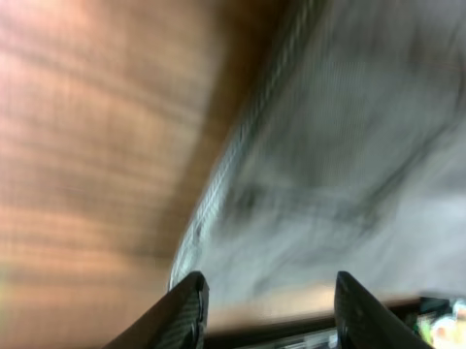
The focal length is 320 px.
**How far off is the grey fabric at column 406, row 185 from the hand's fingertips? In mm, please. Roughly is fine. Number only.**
88

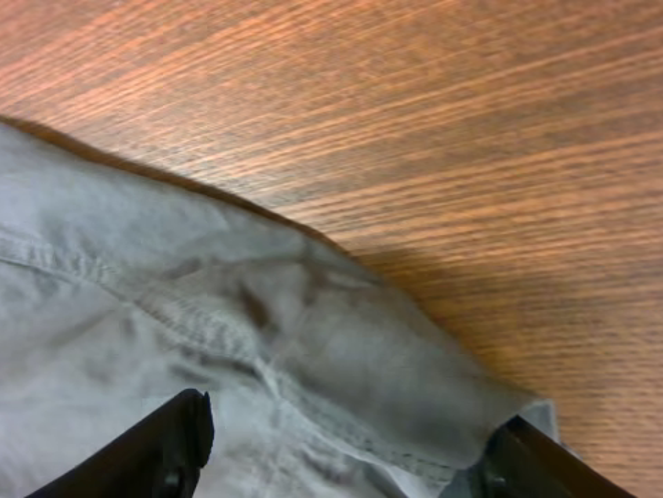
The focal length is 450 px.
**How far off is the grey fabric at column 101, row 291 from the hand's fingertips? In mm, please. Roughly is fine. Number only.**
127

